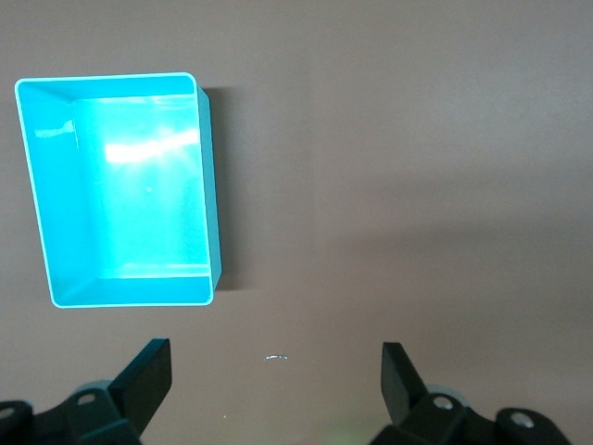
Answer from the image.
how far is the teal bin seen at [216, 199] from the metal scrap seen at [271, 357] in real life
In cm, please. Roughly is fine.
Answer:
30
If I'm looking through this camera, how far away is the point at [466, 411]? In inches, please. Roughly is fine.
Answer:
4
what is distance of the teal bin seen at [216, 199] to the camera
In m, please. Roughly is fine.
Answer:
0.59
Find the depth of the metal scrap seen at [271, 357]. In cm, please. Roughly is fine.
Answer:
65
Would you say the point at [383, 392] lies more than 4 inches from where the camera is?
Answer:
Yes
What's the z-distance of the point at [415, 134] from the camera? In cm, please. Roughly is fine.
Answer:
57
